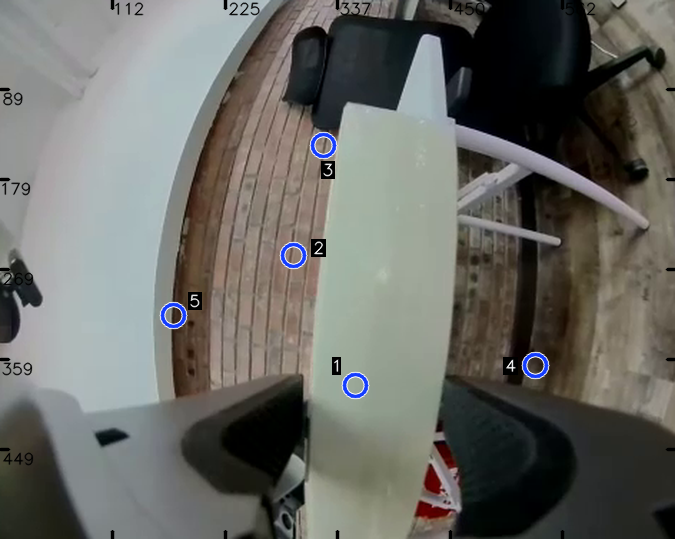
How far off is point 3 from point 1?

Point 1 and point 3 sit about 34.5 in from each other.

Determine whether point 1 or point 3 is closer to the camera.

Measured from the camera, the closer of point 1 and point 3 is point 1.

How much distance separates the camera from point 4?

The range from the camera to point 4 is 21.9 in.

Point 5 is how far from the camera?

Point 5 appears at a camera distance of 29.7 in.

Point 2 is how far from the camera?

Point 2 has a depth from the camera of 29.4 in.

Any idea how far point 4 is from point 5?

The Euclidean distance from point 4 to point 5 measures 54.9 in.

